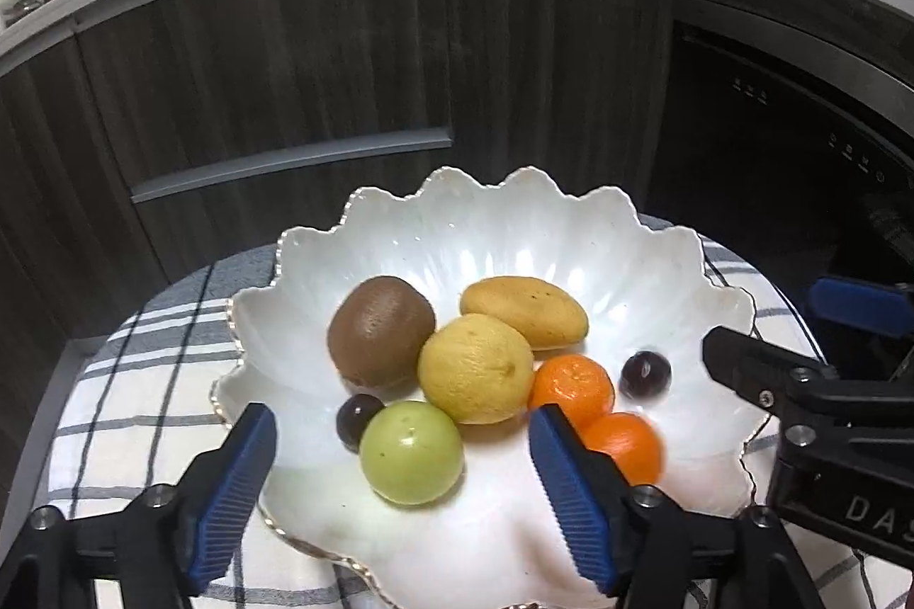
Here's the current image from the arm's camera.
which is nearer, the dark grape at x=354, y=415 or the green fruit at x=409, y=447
The green fruit.
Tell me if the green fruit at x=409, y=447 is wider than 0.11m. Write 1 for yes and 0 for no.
0
